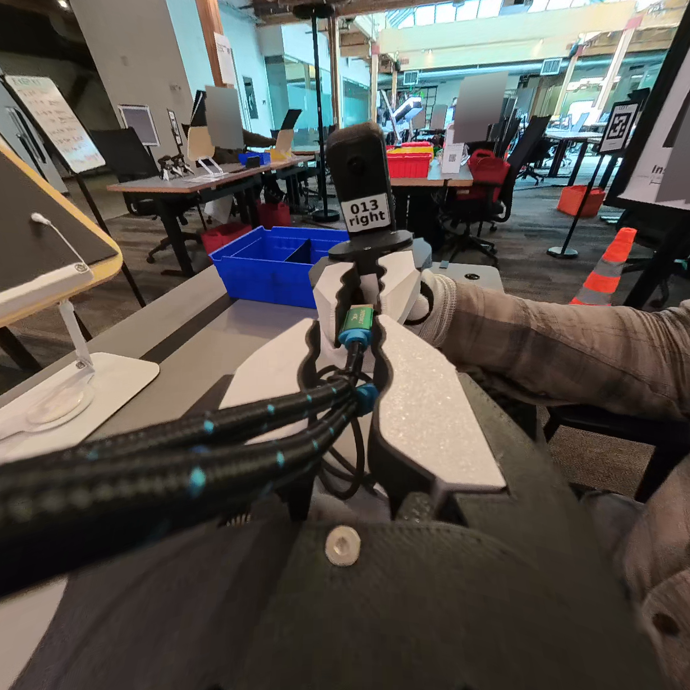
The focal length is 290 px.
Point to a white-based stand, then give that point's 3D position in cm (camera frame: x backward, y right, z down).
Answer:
[97,384], at (-44.1, -37.8, 6.1)

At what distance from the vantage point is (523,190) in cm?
489.5

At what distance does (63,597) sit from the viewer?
0.154 ft

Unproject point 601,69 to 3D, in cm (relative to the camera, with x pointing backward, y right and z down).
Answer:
(-498.1, 441.1, -473.3)

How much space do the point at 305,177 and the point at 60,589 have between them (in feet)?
16.110

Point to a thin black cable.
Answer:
(341, 474)

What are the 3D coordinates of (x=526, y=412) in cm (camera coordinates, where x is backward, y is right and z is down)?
(-35.5, 22.2, 8.3)

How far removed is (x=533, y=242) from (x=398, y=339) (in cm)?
359.9

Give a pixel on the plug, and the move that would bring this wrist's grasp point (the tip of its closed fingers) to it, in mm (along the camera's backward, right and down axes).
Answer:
(356, 319), offset (-5, 6, -3)

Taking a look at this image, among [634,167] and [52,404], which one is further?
[634,167]

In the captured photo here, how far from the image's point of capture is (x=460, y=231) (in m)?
2.954

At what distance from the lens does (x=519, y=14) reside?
4.906 metres

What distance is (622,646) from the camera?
0.042 m

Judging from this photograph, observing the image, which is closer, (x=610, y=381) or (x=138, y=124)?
(x=610, y=381)

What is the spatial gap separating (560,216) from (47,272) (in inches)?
189.49

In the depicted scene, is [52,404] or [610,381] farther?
[52,404]

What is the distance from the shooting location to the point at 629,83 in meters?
4.883

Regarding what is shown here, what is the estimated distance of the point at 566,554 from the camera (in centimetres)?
5.1

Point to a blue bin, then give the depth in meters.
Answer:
(261,276), 0.584 meters

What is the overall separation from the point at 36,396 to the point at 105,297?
2.431 meters

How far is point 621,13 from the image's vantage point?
455.3 cm
